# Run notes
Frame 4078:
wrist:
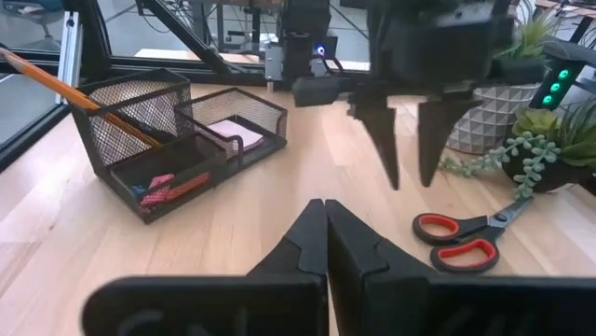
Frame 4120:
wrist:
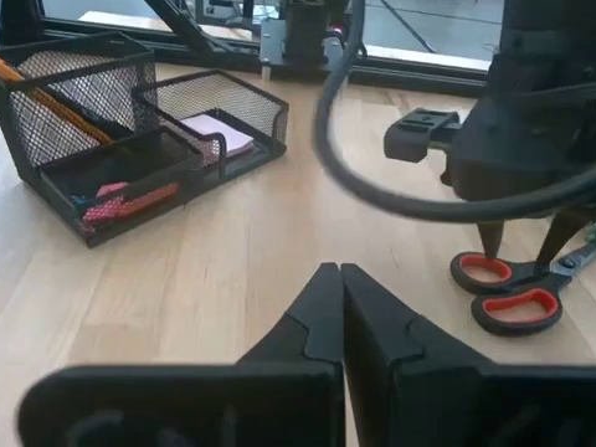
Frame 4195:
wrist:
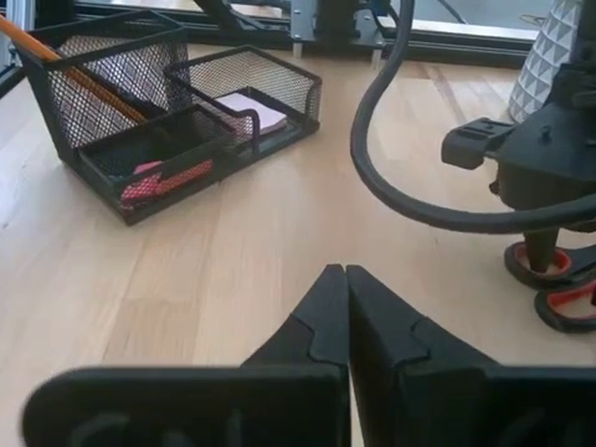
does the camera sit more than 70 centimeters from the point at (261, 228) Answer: nope
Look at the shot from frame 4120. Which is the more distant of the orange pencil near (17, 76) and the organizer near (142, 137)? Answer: Probably the organizer.
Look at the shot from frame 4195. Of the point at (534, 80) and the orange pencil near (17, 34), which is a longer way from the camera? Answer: The point at (534, 80) is further away.
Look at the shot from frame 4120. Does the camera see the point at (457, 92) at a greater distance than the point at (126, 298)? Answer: yep
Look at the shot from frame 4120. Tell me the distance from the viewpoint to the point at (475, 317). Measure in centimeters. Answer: Looks like 27.7 centimeters.
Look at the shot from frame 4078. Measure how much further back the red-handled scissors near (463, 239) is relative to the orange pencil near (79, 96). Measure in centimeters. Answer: Looks like 5.4 centimeters.
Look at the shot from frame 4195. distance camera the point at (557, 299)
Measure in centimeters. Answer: The camera is 25.5 centimeters from the point at (557, 299).
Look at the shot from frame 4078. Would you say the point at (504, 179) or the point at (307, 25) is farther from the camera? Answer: I'd go with the point at (307, 25).
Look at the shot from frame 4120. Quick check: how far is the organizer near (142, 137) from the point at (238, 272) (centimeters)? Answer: They're about 15.0 centimeters apart.
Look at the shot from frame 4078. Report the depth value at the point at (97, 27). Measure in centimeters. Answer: Around 50.6 centimeters.
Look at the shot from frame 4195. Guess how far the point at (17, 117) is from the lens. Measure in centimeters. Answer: I'd estimate 37.9 centimeters.
